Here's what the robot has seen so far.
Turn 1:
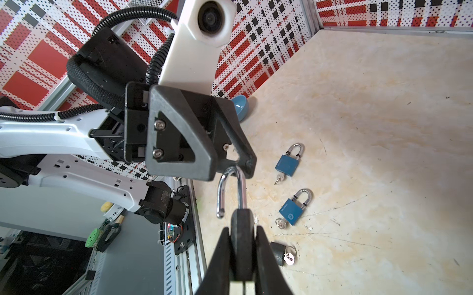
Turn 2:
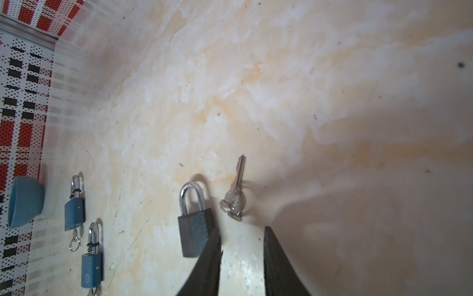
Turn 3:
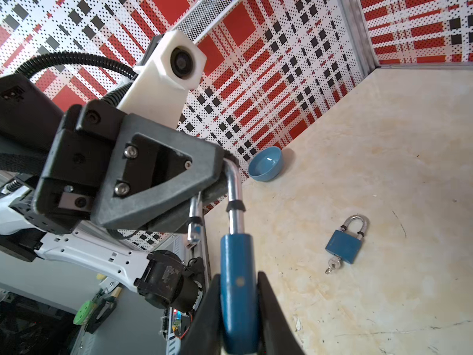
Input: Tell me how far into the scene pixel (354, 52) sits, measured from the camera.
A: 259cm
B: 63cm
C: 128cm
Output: B
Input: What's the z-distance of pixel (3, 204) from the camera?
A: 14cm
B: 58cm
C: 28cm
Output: C
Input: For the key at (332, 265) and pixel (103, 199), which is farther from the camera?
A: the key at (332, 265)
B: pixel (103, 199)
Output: A
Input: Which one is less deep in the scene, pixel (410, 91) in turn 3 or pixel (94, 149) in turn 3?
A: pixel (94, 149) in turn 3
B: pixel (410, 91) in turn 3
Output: A
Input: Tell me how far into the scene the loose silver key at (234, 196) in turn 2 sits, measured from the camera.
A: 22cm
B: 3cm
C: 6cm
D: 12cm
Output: D
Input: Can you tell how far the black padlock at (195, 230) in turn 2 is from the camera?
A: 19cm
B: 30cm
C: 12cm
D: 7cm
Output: C
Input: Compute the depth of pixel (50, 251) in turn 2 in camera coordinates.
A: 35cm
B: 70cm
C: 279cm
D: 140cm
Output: A
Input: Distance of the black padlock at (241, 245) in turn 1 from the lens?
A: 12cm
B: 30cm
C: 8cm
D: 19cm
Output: C
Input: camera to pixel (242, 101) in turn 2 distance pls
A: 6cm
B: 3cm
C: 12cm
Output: C
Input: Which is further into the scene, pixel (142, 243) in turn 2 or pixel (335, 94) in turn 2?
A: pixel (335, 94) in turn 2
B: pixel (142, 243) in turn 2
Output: B
